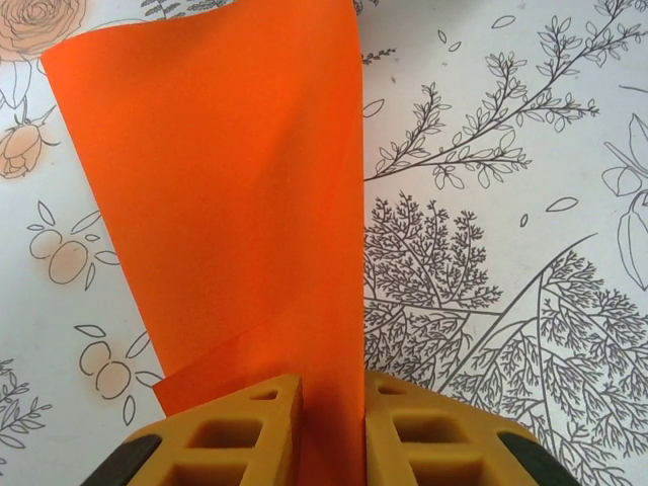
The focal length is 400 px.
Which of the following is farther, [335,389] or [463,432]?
[335,389]

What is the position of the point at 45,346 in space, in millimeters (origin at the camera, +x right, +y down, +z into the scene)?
(-75, 28, 107)

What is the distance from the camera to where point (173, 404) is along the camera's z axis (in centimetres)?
10.0

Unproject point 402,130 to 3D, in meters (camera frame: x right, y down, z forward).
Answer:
(0.024, -0.033, 0.117)

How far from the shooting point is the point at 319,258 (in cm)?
10.2

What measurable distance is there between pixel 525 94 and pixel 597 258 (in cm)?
5.1

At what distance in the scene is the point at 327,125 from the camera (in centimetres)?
11.2

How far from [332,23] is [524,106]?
63mm

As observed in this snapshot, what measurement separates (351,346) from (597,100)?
0.335 feet

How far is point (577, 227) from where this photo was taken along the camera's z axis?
10.4 centimetres

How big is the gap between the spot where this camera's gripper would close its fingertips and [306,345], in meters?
0.012

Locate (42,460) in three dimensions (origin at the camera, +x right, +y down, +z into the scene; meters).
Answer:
(-0.070, 0.054, 0.099)

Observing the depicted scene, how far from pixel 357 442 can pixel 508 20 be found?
0.130 m

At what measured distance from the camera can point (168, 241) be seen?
0.110 metres

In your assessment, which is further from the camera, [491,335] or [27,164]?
[27,164]

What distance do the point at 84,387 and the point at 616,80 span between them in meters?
0.172

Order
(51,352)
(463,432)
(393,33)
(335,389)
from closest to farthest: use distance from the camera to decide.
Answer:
(463,432), (335,389), (51,352), (393,33)

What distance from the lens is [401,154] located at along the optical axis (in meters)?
0.115

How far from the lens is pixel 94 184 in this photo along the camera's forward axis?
11.9cm

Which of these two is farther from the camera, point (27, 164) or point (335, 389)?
point (27, 164)

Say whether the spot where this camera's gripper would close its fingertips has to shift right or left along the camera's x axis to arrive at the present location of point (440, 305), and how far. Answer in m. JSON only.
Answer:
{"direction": "right", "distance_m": 0.029}

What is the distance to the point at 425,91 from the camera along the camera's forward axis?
4.73 inches

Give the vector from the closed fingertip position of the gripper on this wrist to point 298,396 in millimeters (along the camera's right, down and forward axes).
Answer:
(-6, -3, -11)

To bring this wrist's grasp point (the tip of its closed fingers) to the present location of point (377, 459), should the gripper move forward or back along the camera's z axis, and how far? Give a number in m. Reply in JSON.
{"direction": "back", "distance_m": 0.035}

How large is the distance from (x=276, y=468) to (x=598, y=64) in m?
0.138

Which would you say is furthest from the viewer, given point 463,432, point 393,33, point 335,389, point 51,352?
point 393,33

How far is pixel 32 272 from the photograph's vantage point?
0.114 meters
